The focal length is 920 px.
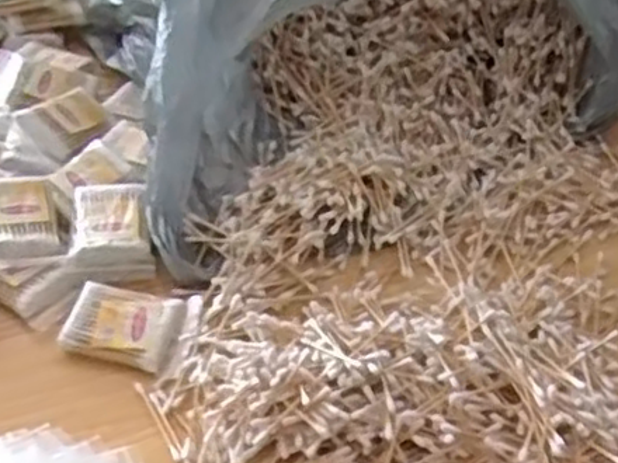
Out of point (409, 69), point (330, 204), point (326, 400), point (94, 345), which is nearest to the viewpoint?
point (326, 400)

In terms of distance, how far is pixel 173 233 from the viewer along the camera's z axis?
679 millimetres

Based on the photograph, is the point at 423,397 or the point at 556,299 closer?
the point at 423,397

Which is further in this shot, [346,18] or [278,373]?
[346,18]

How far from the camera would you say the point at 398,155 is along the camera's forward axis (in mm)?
736

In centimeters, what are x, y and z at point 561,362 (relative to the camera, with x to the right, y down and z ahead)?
(16.4, 8.5, 58.6)

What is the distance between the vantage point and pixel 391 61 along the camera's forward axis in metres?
0.82

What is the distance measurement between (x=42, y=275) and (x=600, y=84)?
1.565ft

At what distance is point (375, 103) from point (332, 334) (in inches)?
10.76

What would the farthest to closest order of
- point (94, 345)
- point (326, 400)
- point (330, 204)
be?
1. point (330, 204)
2. point (94, 345)
3. point (326, 400)

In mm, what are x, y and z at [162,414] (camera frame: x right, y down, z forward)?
(-95, 119, 591)

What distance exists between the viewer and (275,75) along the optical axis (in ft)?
2.67

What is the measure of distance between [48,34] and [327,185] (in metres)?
0.36

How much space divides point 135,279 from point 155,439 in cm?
14.8

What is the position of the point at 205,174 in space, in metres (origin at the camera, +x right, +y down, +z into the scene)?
(-0.077, -0.042, 0.694)

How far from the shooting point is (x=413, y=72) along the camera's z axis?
81.8 cm

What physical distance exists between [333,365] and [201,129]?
0.23 metres

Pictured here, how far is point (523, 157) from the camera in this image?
2.474ft

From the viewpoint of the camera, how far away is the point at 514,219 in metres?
0.70

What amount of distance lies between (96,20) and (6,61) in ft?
0.39

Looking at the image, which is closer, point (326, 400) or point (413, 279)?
point (326, 400)

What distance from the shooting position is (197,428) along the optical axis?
577 mm

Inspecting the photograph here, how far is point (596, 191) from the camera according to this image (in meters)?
0.72
